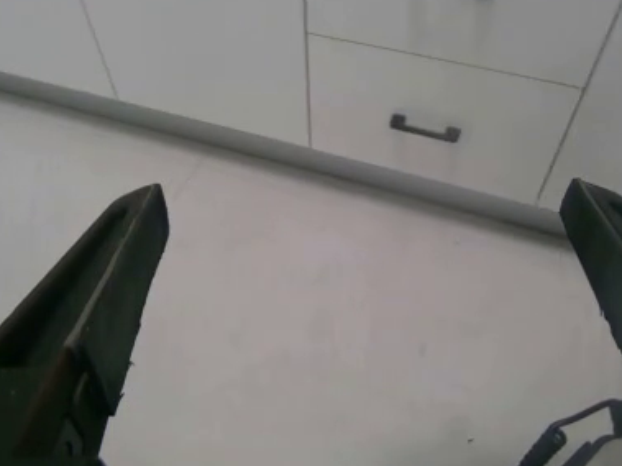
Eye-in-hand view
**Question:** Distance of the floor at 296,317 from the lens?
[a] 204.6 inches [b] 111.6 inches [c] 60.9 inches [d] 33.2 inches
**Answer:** [d] 33.2 inches

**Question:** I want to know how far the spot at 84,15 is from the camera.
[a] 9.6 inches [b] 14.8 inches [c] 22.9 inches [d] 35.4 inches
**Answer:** [d] 35.4 inches

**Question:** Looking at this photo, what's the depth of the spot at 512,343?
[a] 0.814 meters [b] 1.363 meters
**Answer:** [a] 0.814 meters

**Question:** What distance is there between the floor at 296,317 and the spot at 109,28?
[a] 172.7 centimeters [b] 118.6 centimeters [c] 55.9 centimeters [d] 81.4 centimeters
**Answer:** [c] 55.9 centimeters

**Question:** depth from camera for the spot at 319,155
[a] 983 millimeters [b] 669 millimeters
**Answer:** [a] 983 millimeters

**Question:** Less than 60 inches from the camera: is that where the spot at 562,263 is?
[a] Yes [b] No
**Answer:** [a] Yes

